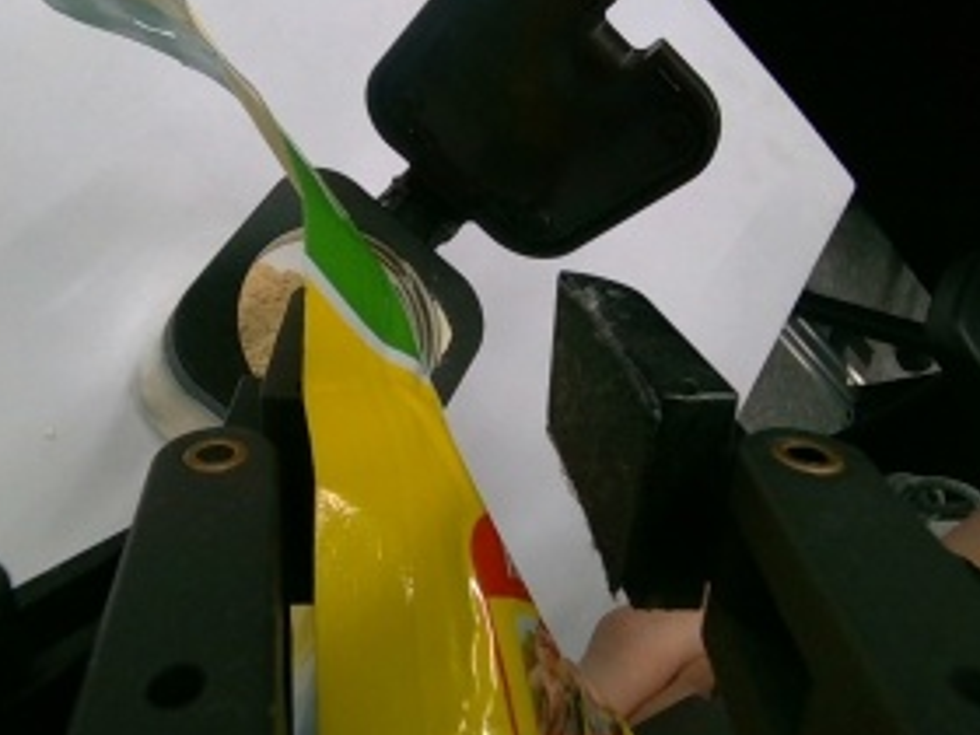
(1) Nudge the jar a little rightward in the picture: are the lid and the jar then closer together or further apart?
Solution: closer together
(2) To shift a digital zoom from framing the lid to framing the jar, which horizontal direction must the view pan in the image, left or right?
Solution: left
